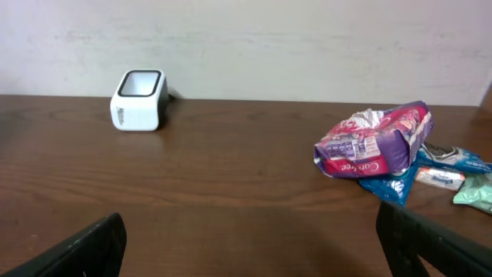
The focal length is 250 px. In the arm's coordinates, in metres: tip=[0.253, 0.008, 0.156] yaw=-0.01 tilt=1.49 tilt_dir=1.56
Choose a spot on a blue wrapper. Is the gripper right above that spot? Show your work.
Blue wrapper: at (390, 185)
Going straight down, the gripper lands: below the image
Offset right in the image ≈ 0.194 m
Offset up in the image ≈ 0.189 m
Image right, in the arm's axes = (cos(yaw), sin(yaw)) = (cos(-0.01), sin(-0.01)) = (1.000, -0.010)
Image up, in the arm's axes = (-sin(yaw), cos(yaw)) = (0.010, 1.000)
Move = offset right × image right + offset up × image up = 0.194 × (1.000, -0.010) + 0.189 × (0.010, 1.000) = (0.196, 0.187) m
Goal = tip + move = (0.253, 0.008) + (0.196, 0.187) = (0.449, 0.195) m
Distance to move = √(0.196² + 0.187²) = 0.271 m
Lined up (within 0.02 m)? 0.271 ≥ 0.02, so no
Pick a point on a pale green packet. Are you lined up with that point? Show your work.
Pale green packet: at (473, 195)
Going straight down, the gripper lands: below the image
Offset right in the image ≈ 0.292 m
Offset up in the image ≈ 0.173 m
Image right, in the arm's axes = (cos(yaw), sin(yaw)) = (cos(-0.01), sin(-0.01)) = (1.000, -0.010)
Image up, in the arm's axes = (-sin(yaw), cos(yaw)) = (0.010, 1.000)
Move = offset right × image right + offset up × image up = 0.292 × (1.000, -0.010) + 0.173 × (0.010, 1.000) = (0.294, 0.170) m
Goal = tip + move = (0.253, 0.008) + (0.294, 0.170) = (0.547, 0.178) m
Distance to move = √(0.294² + 0.170²) = 0.340 m
Lined up (within 0.02 m)? 0.340 ≥ 0.02, so no
